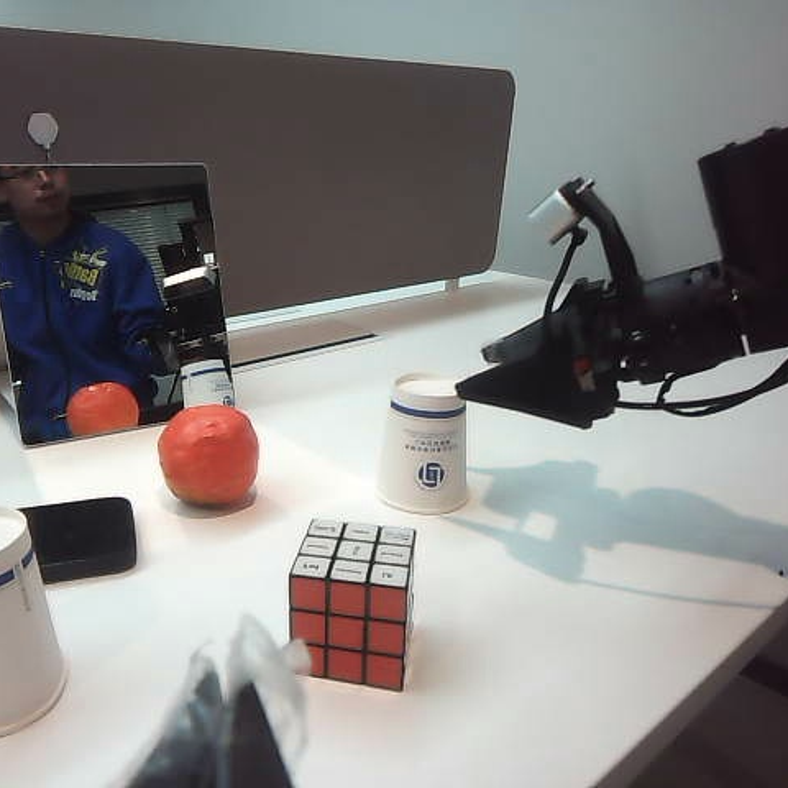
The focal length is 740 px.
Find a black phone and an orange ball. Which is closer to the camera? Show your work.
Black phone: pixel (82, 537), depth ≈ 47.3 cm
Orange ball: pixel (102, 406), depth ≈ 65.4 cm
Compare the depths: 47.3 < 65.4
Closer: black phone
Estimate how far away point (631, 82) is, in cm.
115.6
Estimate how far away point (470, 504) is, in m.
0.54
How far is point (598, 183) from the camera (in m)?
1.23
